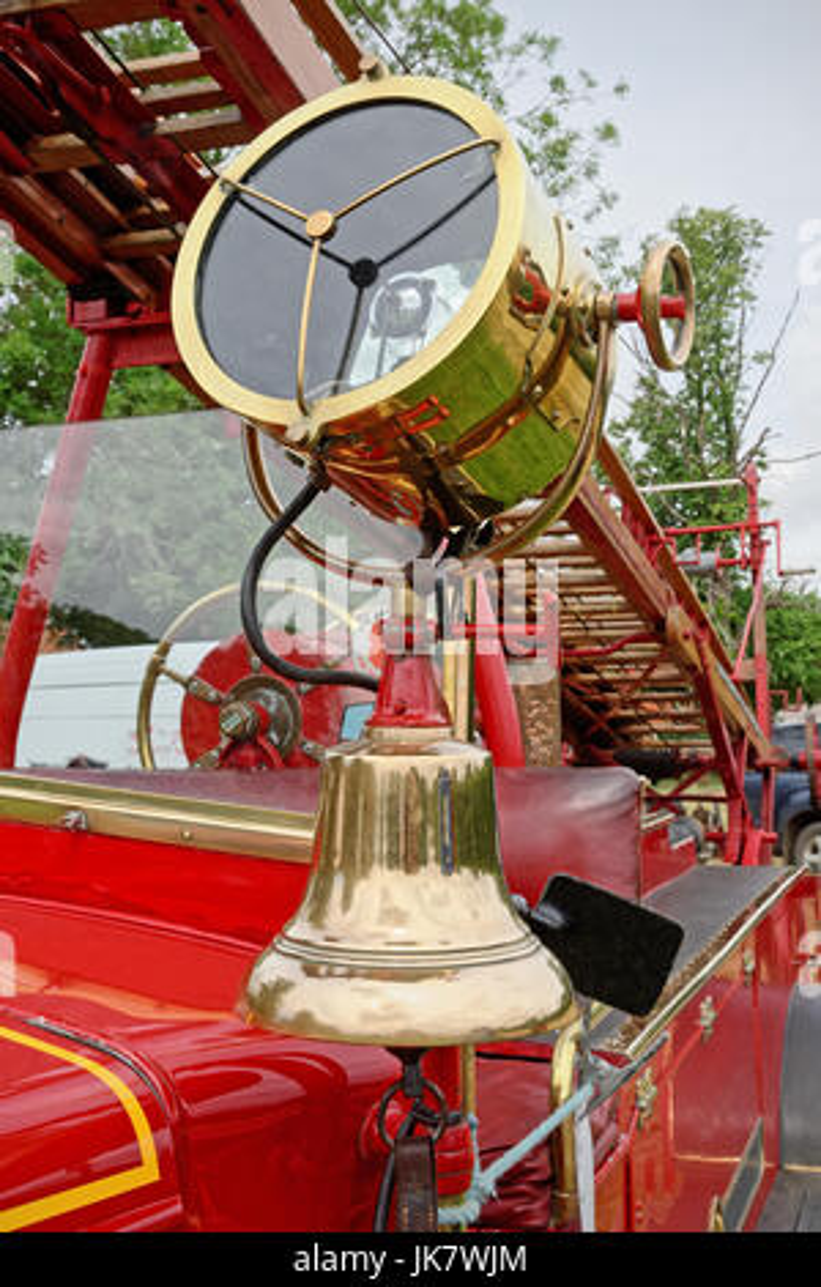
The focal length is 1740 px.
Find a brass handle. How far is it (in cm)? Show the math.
Pixel: (655, 305)
Edge pixels: (666, 242), (669, 368)
Span in the image = sqrt((669 - 666)^2 + (368 - 242)^2) = 126 px
Physical span ≈ 10.4 cm
Distance from the camera = focal length * physical span / span in the image = 1740 * 10.4 / 126 = 143.6 cm
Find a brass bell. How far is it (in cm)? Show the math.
Pixel: (409, 910)
Edge pixels: (400, 729), (411, 1044)
Span in the image = sqrt((411 - 400)^2 + (1044 - 729)^2) = 315 px
Physical span ≈ 23.1 cm
Distance from the camera = focal length * physical span / span in the image = 1740 * 23.1 / 315 = 127.6 cm
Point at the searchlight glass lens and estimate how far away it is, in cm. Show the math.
Pixel: (357, 261)
Edge pixels: (223, 368), (472, 132)
Span in the image = sqrt((472 - 223)^2 + (368 - 132)^2) = 343 px
Physical span ≈ 26.7 cm
Distance from the camera = focal length * physical span / span in the image = 1740 * 26.7 / 343 = 135.4 cm
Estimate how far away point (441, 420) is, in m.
1.33
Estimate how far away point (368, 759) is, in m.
1.30
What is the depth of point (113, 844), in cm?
189.5
